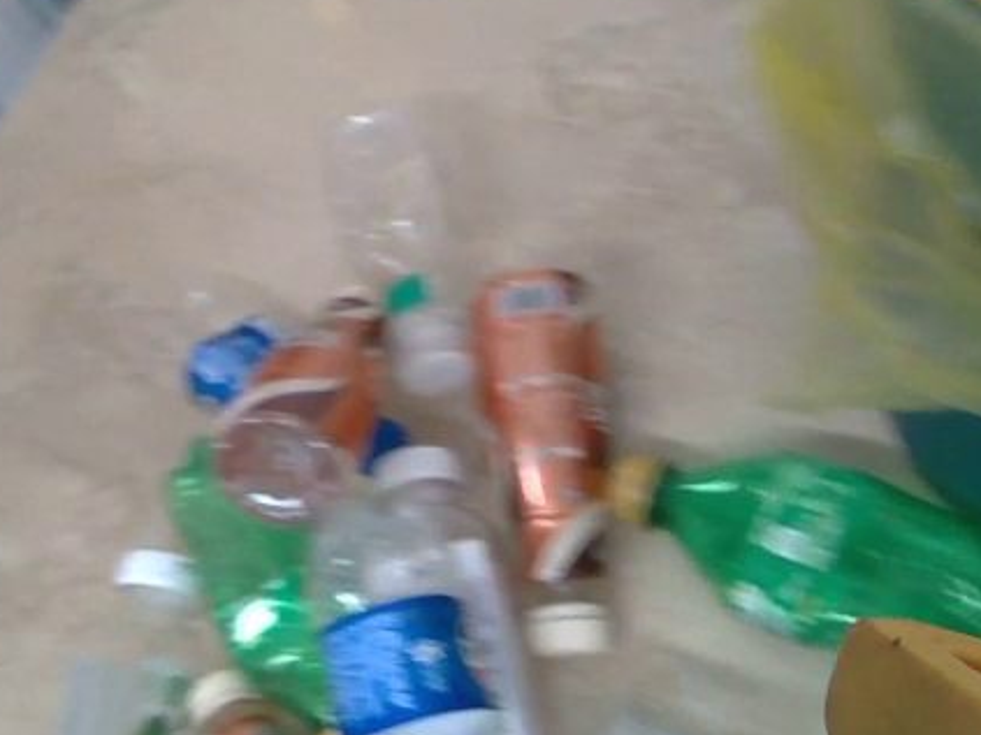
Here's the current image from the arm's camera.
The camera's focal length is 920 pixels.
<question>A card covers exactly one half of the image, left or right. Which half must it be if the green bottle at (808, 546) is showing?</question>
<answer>left</answer>
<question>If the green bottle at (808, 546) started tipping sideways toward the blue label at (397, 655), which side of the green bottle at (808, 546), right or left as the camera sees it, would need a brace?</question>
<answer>left</answer>
